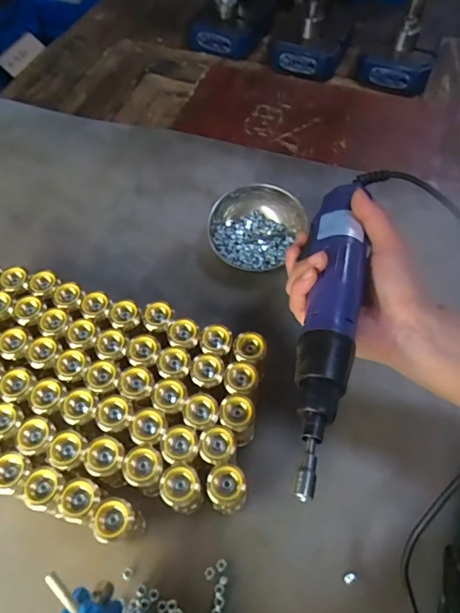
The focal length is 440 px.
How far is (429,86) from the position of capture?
28.86 inches

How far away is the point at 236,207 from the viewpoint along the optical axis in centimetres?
53.6

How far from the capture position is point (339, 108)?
0.693 metres

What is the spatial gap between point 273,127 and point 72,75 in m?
0.381

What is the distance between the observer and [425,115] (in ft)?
2.293

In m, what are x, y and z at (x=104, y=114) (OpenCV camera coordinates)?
(-0.205, -0.313, 0.715)

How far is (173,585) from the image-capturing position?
363 mm

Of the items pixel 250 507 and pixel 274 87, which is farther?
pixel 274 87

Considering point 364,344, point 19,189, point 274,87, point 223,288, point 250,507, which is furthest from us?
point 274,87

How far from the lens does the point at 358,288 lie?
0.318m

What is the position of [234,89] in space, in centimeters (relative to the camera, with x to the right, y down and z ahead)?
(0.8, -36.9, 74.4)

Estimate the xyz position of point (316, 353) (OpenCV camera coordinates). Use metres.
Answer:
(0.056, 0.030, 0.282)

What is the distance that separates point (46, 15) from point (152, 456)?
67.79 inches

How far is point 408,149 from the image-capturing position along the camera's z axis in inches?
25.30

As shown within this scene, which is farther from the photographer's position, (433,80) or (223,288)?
(433,80)

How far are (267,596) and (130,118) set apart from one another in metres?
0.672

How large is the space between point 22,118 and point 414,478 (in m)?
0.710

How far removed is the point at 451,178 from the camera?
638 millimetres

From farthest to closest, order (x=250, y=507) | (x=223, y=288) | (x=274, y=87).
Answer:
(x=274, y=87)
(x=223, y=288)
(x=250, y=507)

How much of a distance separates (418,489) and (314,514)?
0.097 m

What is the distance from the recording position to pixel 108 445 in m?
0.370

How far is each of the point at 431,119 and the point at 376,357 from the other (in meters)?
0.544

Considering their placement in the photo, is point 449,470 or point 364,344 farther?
point 449,470
